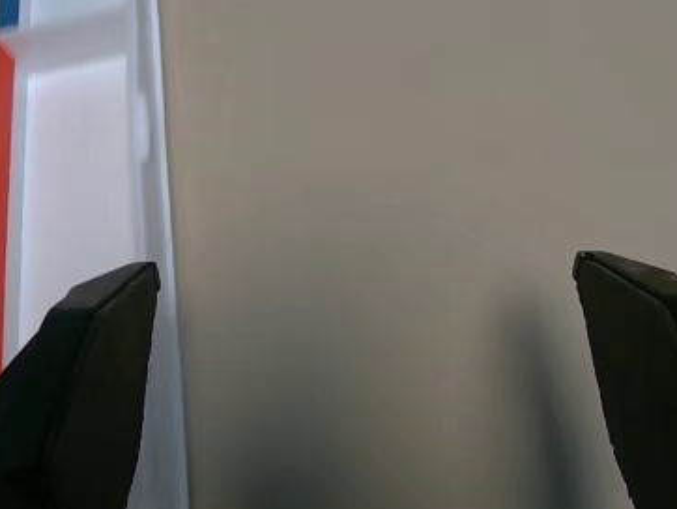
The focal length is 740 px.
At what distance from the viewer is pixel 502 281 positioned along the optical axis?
152 mm

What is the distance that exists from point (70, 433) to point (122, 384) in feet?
0.07

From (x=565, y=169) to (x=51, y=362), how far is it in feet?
0.38

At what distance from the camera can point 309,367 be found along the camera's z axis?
0.15 meters

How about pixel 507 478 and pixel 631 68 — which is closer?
pixel 507 478

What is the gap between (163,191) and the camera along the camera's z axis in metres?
0.17

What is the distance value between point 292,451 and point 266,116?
7.9 centimetres

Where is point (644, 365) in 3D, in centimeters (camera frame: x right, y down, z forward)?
(4.1, 1.5, 10.0)

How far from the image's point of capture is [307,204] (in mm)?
165

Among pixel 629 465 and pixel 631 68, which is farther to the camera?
pixel 631 68

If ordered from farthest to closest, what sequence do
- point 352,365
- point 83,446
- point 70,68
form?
point 70,68
point 352,365
point 83,446

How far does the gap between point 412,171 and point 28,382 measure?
0.10 metres

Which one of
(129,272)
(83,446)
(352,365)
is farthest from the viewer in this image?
(352,365)

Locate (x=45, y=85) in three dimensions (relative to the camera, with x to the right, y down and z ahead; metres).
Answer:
(-0.076, -0.044, 0.188)

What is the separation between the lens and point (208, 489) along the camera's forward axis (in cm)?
14.2

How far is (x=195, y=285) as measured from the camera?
15.9cm

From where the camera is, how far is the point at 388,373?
146mm

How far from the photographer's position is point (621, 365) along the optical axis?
107 mm

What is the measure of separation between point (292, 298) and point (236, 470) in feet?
0.12

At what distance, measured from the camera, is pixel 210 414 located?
0.483ft

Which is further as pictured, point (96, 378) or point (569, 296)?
point (569, 296)

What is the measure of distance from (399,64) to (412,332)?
0.225ft

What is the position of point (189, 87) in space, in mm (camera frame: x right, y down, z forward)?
(-37, -42, 183)
